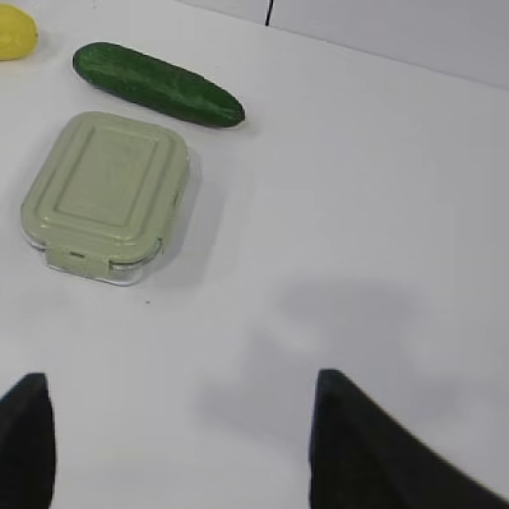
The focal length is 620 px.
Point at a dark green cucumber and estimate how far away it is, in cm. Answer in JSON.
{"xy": [130, 75], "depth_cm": 58.9}
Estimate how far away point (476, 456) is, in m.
0.431
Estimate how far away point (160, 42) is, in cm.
67.2
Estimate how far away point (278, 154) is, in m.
0.589
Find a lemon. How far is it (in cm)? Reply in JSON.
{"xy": [0, 31], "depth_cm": 60.2}
